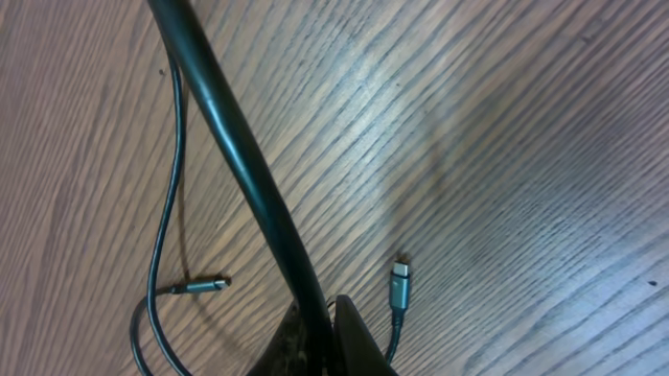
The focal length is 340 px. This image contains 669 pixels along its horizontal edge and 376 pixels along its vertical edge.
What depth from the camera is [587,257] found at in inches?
6.54

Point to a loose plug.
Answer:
[400, 284]

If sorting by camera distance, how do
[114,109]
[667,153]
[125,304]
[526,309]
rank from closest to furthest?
[667,153] < [526,309] < [114,109] < [125,304]

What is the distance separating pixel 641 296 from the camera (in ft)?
0.537

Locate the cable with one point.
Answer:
(178, 136)

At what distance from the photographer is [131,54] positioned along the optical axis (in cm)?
21.3

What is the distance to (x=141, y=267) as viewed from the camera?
254 millimetres

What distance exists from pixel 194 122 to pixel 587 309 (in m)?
0.243

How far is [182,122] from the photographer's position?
0.211 meters

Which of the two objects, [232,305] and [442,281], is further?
[232,305]

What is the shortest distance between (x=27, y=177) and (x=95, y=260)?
8.6cm

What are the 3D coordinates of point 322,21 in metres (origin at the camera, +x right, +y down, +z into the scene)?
(-0.005, -0.086, 0.176)

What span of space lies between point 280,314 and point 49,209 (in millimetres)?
207

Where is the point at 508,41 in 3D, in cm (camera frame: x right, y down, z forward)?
(8.1, -6.7, 15.5)

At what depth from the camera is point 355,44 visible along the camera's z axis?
174mm

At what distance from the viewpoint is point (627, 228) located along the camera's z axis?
15.9 centimetres

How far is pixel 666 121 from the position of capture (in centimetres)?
14.5

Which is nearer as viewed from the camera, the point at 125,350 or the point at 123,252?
the point at 123,252
